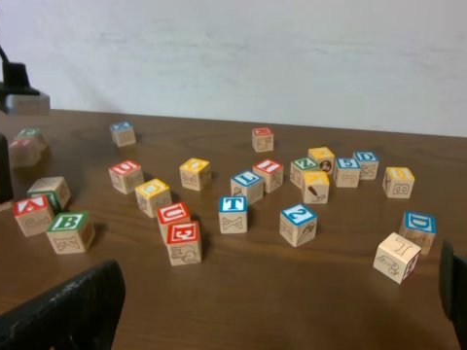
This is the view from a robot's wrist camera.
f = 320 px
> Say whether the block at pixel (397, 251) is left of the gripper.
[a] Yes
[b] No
b
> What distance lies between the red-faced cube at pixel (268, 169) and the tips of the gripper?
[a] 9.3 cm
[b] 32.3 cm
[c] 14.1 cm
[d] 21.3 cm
b
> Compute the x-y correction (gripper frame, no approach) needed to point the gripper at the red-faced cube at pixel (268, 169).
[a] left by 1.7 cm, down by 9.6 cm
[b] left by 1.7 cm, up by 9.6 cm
a
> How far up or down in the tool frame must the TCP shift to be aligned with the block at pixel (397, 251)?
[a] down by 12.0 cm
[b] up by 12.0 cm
a
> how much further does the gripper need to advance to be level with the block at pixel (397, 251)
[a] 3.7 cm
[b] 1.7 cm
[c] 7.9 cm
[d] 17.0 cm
d
